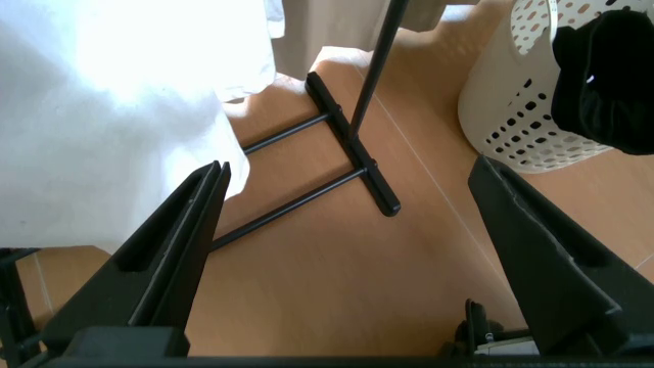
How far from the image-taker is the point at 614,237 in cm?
78.4

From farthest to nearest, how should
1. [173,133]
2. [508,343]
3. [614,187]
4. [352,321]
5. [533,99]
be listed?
1. [614,187]
2. [352,321]
3. [533,99]
4. [508,343]
5. [173,133]

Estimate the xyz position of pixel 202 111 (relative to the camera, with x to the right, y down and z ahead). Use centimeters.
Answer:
(-11.3, -6.7, 30.8)

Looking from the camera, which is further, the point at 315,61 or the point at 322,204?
the point at 315,61

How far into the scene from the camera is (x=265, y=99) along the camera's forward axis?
2.764 feet

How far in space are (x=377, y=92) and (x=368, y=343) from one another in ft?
1.97

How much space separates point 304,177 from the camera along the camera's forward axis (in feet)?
2.54

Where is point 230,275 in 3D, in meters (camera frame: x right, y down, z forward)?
(-0.195, 0.190, 0.693)

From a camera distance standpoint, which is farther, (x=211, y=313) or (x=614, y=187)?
(x=614, y=187)

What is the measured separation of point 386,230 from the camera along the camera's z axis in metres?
0.75

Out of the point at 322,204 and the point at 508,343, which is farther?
the point at 322,204

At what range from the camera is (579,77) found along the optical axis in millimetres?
459

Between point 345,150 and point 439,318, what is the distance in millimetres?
422

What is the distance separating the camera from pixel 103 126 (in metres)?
0.22

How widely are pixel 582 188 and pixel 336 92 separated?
664 millimetres

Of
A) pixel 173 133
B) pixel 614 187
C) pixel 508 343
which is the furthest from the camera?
pixel 614 187

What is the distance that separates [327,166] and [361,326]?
0.36 m

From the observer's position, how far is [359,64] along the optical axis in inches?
35.57

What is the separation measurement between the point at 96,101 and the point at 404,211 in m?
0.66

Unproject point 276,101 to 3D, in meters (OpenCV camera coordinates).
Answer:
(-0.121, -0.208, 0.844)

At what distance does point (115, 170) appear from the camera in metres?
0.24

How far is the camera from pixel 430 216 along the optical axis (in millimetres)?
767

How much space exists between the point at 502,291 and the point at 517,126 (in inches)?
13.93
